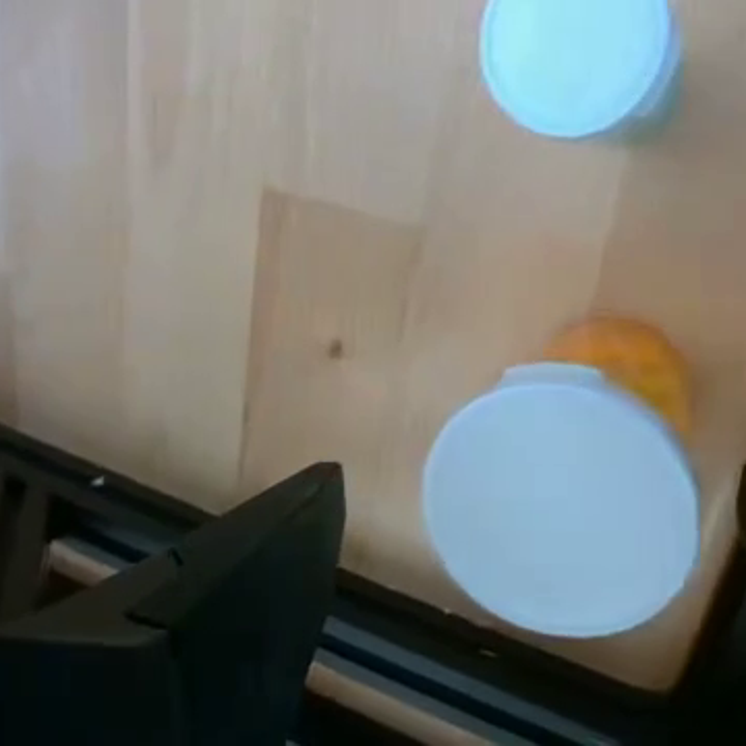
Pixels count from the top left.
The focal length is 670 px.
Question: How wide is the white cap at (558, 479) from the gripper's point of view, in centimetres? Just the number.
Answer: 4.3

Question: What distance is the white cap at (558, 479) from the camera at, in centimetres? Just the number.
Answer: 10.4

